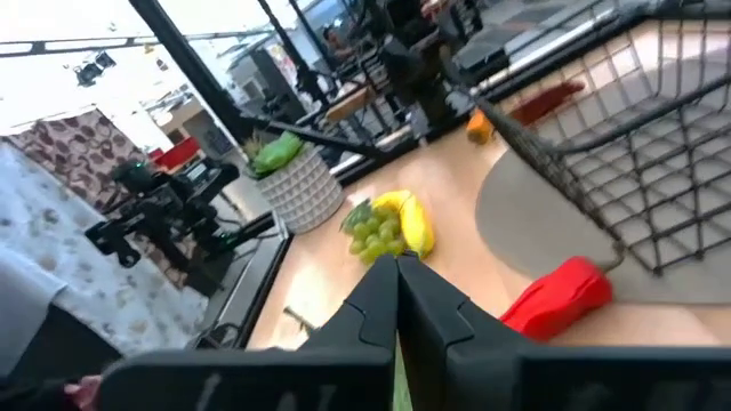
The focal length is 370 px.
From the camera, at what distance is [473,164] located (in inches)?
21.47

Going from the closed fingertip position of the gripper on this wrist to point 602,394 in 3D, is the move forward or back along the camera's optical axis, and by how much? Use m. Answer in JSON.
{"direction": "back", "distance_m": 0.073}

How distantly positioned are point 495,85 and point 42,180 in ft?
6.729

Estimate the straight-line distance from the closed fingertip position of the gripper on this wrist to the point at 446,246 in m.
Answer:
0.317

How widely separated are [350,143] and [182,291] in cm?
176.7

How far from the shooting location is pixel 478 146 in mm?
588

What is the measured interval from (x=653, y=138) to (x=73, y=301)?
194.3 centimetres

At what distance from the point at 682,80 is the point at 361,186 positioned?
500 millimetres

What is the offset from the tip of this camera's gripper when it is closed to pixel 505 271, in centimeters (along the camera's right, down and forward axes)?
(11.5, 4.0, 22.4)

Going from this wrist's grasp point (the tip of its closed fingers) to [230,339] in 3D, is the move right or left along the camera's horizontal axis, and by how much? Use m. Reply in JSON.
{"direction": "left", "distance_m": 0.190}

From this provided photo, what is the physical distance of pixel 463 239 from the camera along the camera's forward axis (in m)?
0.407

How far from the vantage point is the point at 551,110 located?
536mm

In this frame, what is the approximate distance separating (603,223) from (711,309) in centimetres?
9.0

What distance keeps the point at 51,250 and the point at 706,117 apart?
210.3 cm

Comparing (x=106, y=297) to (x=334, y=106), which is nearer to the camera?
(x=106, y=297)

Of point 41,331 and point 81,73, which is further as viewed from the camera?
point 81,73

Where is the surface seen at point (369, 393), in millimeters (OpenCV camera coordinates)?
(0, 18, 35)

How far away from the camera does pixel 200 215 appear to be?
0.797 metres

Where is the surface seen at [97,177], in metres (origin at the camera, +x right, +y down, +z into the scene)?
(-1.475, -0.156, 2.013)

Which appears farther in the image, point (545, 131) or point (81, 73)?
point (81, 73)

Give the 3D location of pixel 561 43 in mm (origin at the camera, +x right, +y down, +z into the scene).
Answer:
(374, -311, 703)

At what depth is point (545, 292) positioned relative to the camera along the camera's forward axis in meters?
0.253

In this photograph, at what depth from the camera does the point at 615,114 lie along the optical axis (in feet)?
1.440

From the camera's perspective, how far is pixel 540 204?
381 millimetres

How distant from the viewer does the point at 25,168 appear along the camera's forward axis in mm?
1691

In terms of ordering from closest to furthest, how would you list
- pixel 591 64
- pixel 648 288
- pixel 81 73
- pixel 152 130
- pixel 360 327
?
pixel 360 327 < pixel 648 288 < pixel 591 64 < pixel 81 73 < pixel 152 130

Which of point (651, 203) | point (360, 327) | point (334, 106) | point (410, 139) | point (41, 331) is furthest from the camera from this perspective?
point (334, 106)
